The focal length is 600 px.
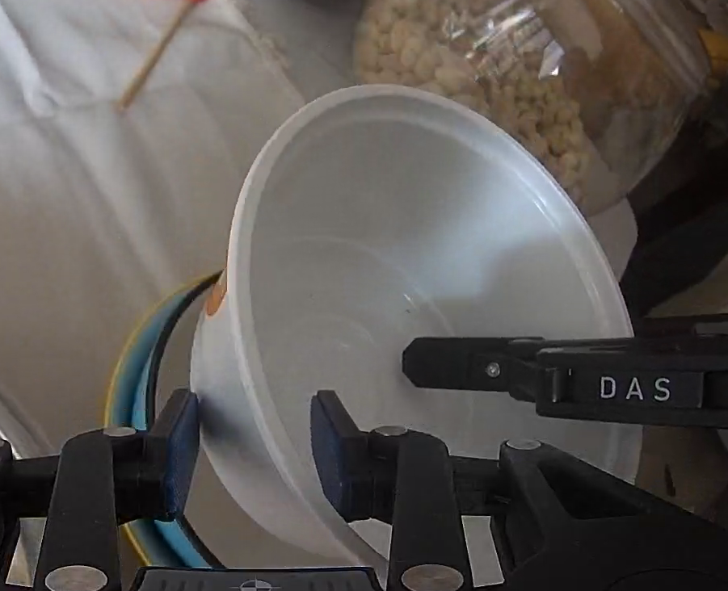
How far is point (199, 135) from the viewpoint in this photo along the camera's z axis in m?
0.359

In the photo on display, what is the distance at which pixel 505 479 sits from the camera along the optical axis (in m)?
0.095

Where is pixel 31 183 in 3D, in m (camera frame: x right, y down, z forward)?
(-0.167, -0.056, 0.270)

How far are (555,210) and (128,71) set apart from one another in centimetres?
28.1

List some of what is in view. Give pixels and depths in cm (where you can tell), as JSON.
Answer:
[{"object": "blue-and-yellow dish", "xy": [143, 373]}, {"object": "white bowl", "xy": [422, 276], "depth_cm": 20.9}]

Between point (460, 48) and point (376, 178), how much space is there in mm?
257

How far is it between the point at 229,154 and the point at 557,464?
12.61 inches

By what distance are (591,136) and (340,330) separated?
314mm

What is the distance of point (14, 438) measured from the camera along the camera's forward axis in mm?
168

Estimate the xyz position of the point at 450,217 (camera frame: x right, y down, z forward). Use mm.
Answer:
(29, -26, 201)

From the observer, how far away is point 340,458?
0.109 meters

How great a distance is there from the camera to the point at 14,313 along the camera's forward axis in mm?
241

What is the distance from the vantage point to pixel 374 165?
180 millimetres

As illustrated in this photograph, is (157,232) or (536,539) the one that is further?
(157,232)

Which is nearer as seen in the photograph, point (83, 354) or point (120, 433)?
point (120, 433)

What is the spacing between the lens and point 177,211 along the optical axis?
12.80 inches

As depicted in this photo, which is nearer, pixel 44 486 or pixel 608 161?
pixel 44 486

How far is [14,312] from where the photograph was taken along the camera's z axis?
0.240m
